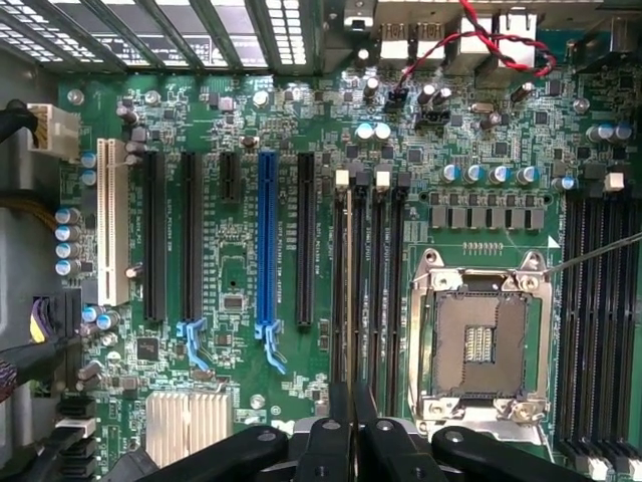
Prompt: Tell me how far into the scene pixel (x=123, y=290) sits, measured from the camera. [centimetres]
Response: 21.1 centimetres

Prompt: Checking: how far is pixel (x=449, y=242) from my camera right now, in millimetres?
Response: 215 millimetres

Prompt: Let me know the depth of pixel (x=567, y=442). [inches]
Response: 8.4 inches

